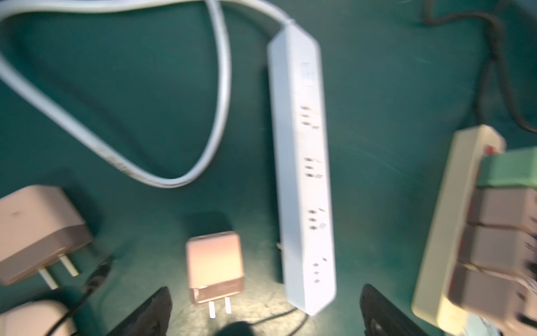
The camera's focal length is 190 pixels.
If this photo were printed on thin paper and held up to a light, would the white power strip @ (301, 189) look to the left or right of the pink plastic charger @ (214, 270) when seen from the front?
right
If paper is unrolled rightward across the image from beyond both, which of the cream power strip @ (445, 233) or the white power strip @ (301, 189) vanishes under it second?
the cream power strip
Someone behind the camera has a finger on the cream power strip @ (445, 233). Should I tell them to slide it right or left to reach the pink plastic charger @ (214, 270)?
left
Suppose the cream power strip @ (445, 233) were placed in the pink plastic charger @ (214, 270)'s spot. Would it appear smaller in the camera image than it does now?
no
